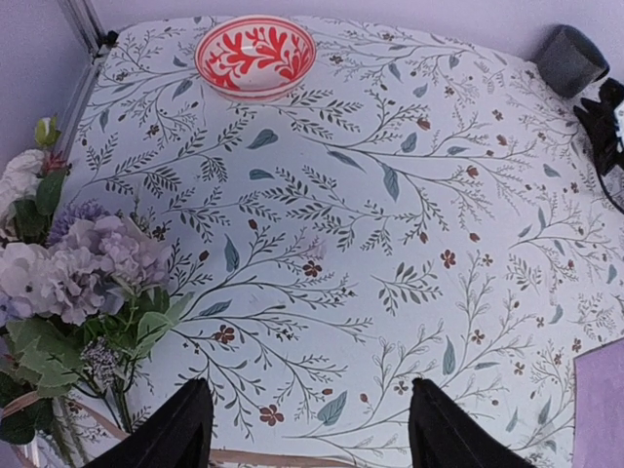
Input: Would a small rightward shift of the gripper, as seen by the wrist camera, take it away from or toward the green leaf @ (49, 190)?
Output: Away from
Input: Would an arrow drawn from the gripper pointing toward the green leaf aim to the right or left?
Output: Left
